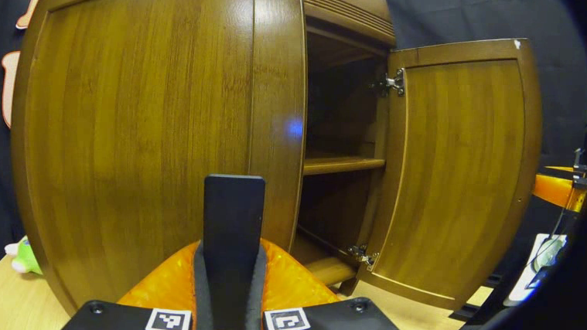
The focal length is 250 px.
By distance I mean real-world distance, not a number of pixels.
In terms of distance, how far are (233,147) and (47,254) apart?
0.845 ft

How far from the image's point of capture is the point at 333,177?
1.875 feet

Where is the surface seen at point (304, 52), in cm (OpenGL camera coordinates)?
(1.1, 8.3, -14.8)

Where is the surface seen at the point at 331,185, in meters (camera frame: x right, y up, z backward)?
(0.091, -0.054, -0.579)

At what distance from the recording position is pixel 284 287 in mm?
97

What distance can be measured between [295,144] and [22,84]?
0.268 meters

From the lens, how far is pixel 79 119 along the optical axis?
0.470ft

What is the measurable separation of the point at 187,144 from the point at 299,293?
0.421 feet

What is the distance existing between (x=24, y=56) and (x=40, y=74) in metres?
0.041

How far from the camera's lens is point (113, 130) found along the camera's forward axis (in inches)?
5.93

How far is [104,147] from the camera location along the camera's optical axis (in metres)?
0.152

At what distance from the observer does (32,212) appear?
5.61 inches

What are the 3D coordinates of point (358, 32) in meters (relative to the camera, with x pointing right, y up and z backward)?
(0.119, 0.229, -0.337)

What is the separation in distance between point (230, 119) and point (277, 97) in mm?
36

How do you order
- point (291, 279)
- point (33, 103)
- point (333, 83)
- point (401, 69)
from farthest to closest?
point (333, 83)
point (401, 69)
point (33, 103)
point (291, 279)

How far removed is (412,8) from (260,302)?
1748mm

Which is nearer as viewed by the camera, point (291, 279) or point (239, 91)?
point (291, 279)

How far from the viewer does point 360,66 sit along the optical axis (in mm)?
452

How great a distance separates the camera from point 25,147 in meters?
0.131

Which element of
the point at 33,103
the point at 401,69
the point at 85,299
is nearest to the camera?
the point at 33,103

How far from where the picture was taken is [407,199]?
40.3 centimetres

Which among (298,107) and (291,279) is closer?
(291,279)
